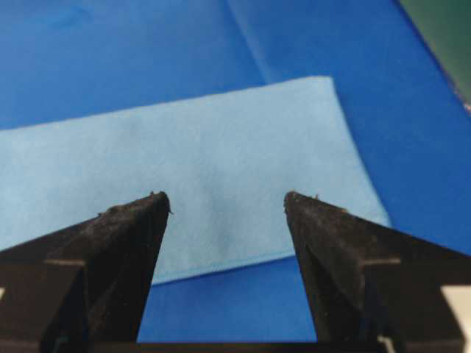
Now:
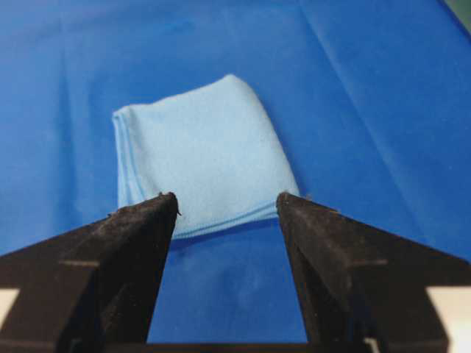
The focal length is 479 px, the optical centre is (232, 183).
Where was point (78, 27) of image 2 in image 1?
out of view
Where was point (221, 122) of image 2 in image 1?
[120, 164]
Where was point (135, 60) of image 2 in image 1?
[15, 76]
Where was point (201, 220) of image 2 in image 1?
hidden
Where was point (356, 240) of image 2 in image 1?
on the gripper
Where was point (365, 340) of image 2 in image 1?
on the gripper
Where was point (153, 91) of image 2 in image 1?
[38, 118]
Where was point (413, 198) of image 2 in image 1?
hidden
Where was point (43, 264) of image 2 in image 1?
on the gripper
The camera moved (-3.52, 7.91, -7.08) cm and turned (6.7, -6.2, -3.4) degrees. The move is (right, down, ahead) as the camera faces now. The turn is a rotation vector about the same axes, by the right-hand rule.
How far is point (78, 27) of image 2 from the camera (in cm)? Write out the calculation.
Same point in image 1: out of view, so can't triangulate
Estimated depth ≈ 55.1 cm
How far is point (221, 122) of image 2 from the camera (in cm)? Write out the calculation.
Same point in image 1: (120, 164)
Lens distortion: small
With the camera's turn undone = (120, 164) rotated by (-6.7, 6.2, 3.4) degrees = (173, 215)
Shift in y = 215 − 122 = 93 px
Pixels from centre = 215 − 183 = 32 px
Depth = (focal length × move down − pixels from centre × move ahead) / shift = (479 × 7.91 − 32 × (-7.08)) / 93 = (3788.89 − (-226.56)) / 93 = 4015.45 / 93 = 43.2 cm
